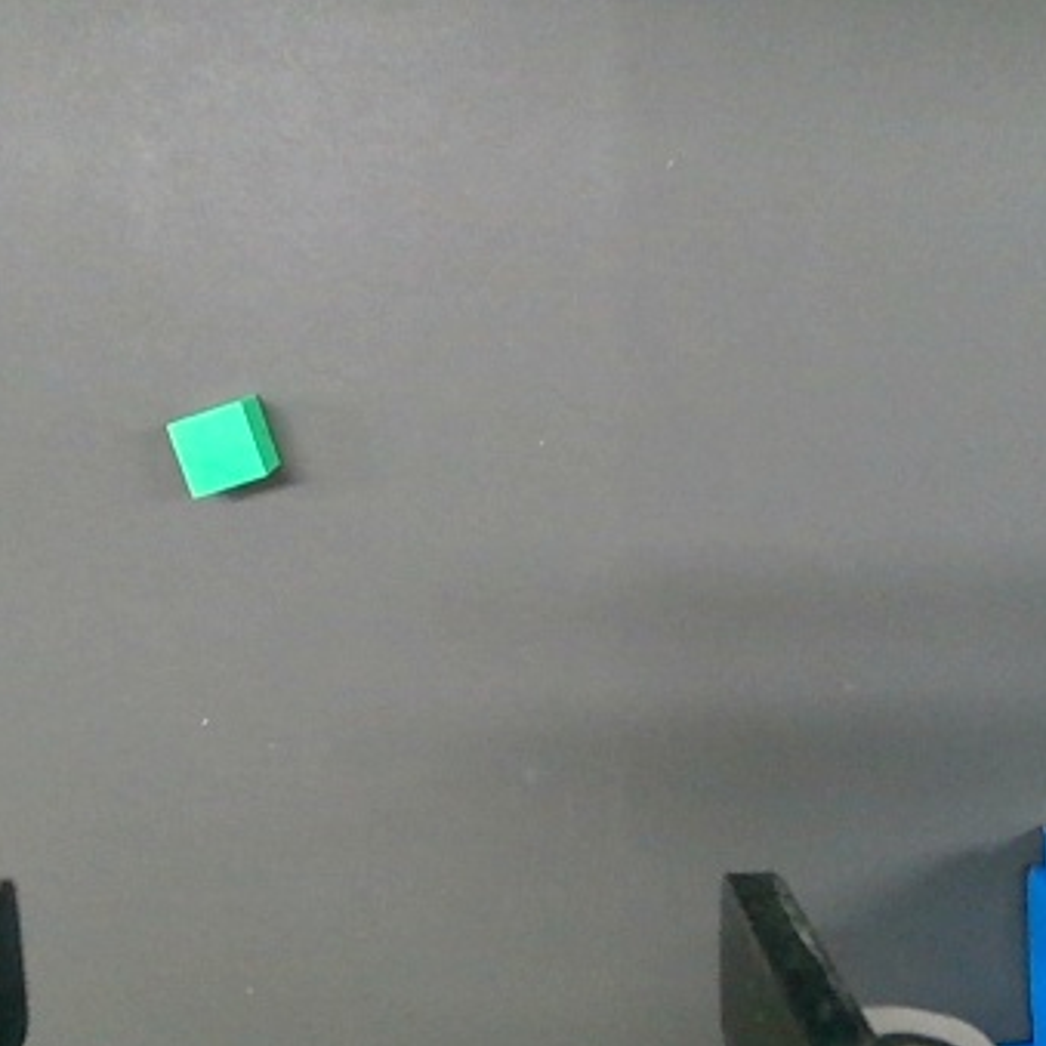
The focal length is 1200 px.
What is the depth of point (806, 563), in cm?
55.5
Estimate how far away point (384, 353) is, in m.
0.547
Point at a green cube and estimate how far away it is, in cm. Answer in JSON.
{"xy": [226, 445], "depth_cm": 52.5}
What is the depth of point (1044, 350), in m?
0.532
